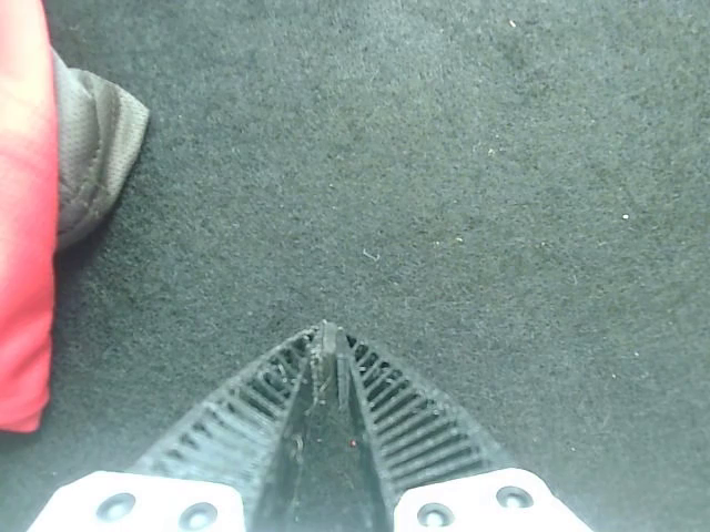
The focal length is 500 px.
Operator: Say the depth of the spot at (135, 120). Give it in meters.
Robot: 0.154 meters
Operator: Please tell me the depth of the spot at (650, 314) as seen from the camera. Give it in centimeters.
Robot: 14.5 centimeters
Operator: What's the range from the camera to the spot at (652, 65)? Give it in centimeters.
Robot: 15.0 centimeters
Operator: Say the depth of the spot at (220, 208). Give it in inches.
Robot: 6.0 inches
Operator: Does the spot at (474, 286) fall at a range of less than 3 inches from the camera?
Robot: no
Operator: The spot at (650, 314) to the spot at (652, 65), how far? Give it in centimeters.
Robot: 7.4 centimeters
